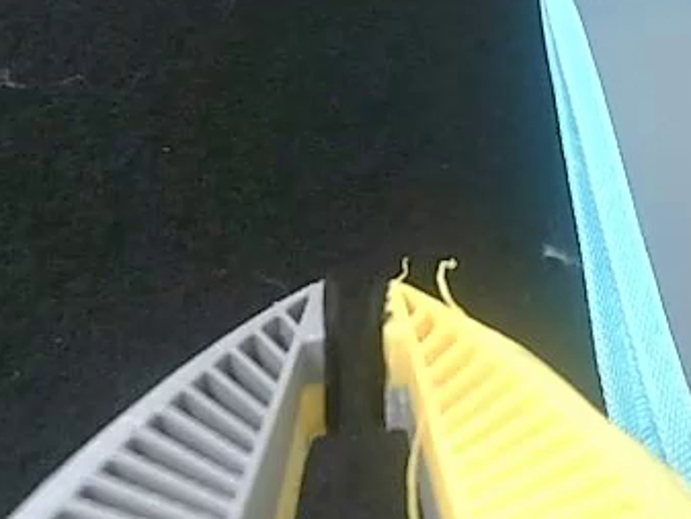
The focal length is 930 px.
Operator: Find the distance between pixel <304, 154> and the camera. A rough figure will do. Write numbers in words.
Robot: Two hundred eighty-five millimetres.
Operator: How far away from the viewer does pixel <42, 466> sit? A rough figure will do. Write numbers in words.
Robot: Two hundred twenty-two millimetres.
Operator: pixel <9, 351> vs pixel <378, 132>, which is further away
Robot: Pixel <378, 132>.
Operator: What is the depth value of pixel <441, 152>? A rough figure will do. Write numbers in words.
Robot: Two hundred eighty-six millimetres.
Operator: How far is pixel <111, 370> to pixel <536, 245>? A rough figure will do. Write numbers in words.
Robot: One hundred eighteen millimetres.
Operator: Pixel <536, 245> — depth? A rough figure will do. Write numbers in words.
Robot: Two hundred sixty-five millimetres.
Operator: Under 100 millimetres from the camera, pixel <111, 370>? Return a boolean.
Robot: False
